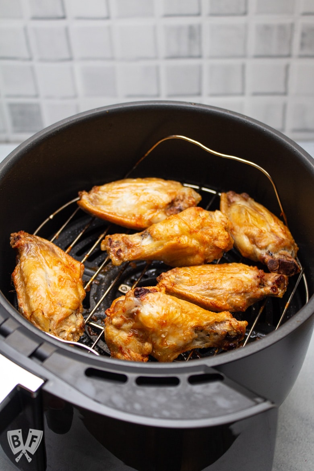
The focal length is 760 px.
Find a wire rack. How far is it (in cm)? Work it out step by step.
Location: (145, 274)
Opposite edges: (34, 232), (307, 295)
Size in pixels = sqrt((307 - 34)^2 + (295 - 232)^2) = 280 px
Actual size: about 19.0 cm
Distance = focal length * actual size / size in pixels = 760 * 19.0 / 280 = 51.6 cm
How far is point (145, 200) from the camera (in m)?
0.53
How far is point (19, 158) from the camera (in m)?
0.50
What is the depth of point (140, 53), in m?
0.69
